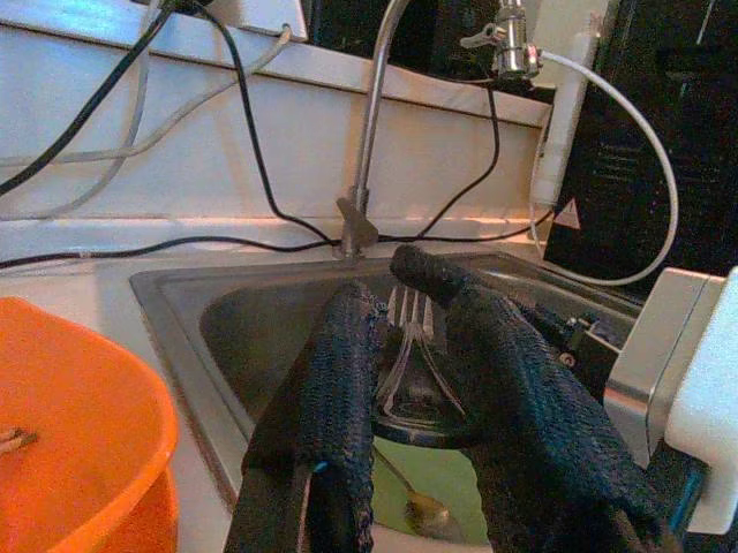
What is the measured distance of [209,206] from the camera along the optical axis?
532 millimetres

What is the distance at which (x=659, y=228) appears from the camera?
0.573m

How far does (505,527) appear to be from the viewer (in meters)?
0.065

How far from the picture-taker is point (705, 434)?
0.091 metres

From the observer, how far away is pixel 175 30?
0.427 m

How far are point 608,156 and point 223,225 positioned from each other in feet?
1.672

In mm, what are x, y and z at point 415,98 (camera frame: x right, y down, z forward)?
(61, -238, 611)

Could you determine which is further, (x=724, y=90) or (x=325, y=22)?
(x=325, y=22)

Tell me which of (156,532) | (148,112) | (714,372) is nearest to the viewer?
(714,372)

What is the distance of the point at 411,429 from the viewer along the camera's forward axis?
83 mm

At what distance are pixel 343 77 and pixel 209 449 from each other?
443 millimetres

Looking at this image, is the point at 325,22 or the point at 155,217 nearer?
the point at 155,217

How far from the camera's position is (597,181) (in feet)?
2.092

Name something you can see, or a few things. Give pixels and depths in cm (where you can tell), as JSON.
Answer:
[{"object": "spoon", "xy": [420, 507]}, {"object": "fork handle", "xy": [403, 346], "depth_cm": 10.5}]

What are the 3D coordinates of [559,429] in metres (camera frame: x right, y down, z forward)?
(0.025, 0.020, 0.061)

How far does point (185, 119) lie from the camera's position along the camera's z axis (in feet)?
1.566

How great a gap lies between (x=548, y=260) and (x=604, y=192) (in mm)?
131
